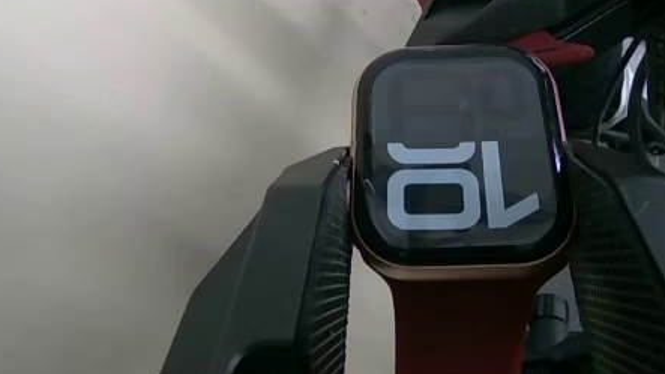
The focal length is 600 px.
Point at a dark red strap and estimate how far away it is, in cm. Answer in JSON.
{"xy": [460, 331], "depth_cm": 8.7}
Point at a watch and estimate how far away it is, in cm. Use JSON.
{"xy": [463, 211], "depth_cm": 8.6}
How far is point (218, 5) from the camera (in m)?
0.165
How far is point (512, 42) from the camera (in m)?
0.108
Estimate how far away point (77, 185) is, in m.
0.118
